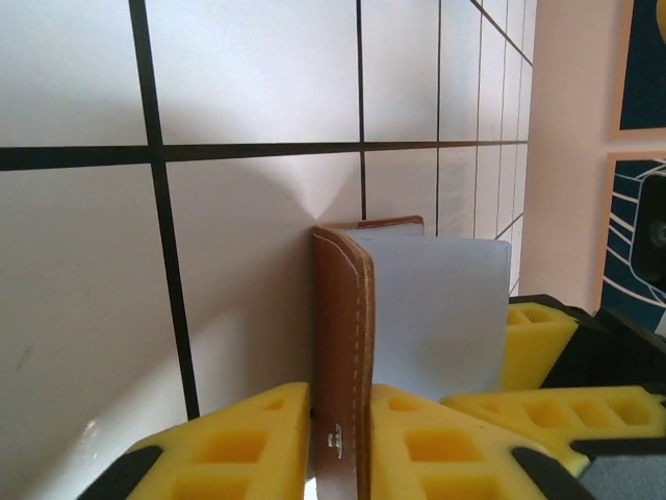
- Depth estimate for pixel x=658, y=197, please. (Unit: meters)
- 0.142 m
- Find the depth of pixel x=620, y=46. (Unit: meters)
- 0.553 m
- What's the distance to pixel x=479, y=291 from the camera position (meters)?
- 0.140 m
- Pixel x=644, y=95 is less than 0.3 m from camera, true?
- nope
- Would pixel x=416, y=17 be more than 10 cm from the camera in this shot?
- yep
